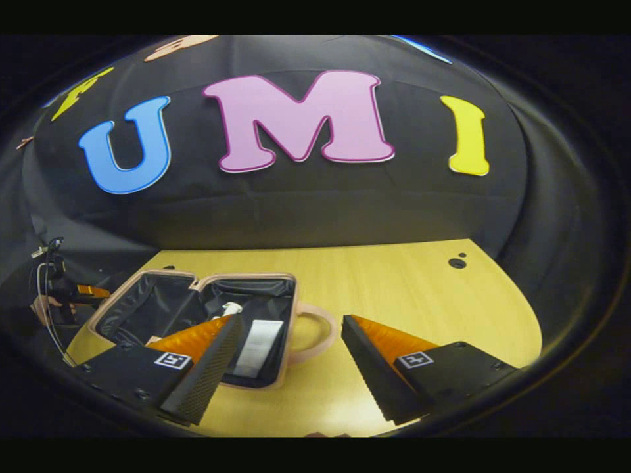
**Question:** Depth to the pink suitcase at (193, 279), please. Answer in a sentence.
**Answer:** From the lens, the pink suitcase at (193, 279) is about 399 mm away.

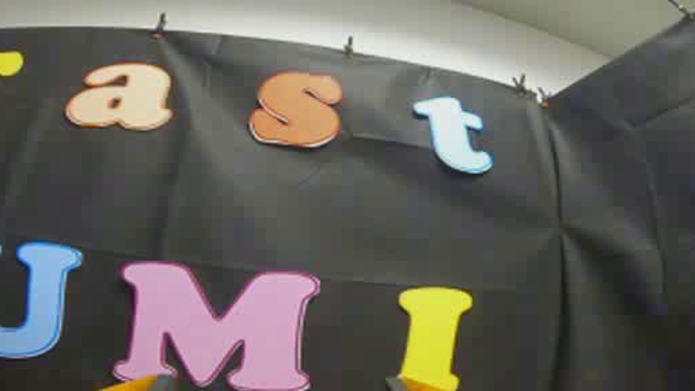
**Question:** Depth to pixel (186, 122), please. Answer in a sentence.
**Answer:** From the lens, pixel (186, 122) is about 796 mm away.

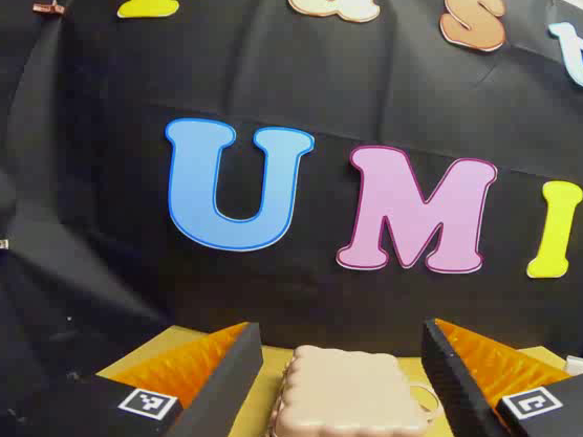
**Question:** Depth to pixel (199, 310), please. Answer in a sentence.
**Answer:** From the lens, pixel (199, 310) is about 846 mm away.

